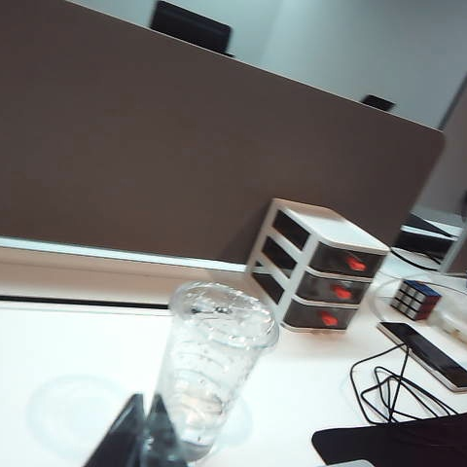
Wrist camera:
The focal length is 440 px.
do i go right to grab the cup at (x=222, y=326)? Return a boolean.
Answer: True
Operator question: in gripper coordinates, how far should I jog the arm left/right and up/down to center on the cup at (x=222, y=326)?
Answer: It's 1.3 in to the right and 6.0 in down in the gripper's frame.
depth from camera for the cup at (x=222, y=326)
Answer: The cup at (x=222, y=326) sits about 13.8 in away.
